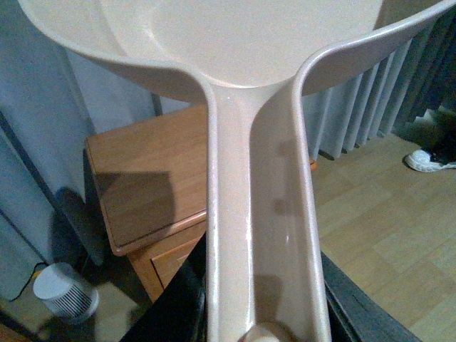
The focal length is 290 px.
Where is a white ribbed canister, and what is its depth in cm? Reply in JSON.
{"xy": [63, 293], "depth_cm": 78.4}
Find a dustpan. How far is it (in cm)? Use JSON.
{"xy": [261, 214], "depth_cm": 9.0}
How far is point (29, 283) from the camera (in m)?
0.965
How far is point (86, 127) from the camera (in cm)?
76.3
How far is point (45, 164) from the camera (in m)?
0.717
